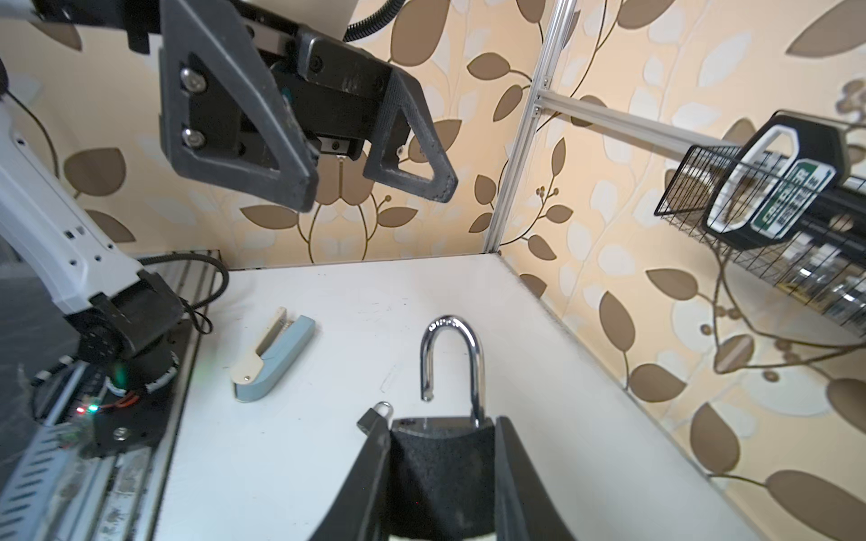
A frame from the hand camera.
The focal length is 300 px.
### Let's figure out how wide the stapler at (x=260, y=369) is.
about 6cm

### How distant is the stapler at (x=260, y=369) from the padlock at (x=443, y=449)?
about 44cm

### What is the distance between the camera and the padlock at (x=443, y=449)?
about 9cm

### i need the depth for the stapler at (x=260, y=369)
about 43cm

